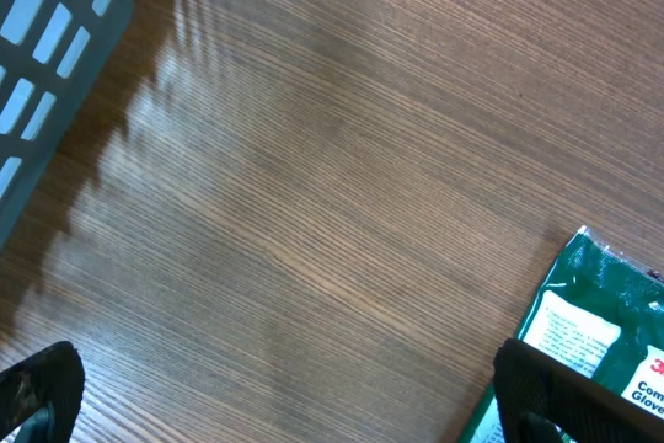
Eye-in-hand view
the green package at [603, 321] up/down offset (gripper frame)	95 millimeters down
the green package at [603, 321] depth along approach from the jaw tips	128 millimeters
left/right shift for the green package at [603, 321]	199 millimeters right
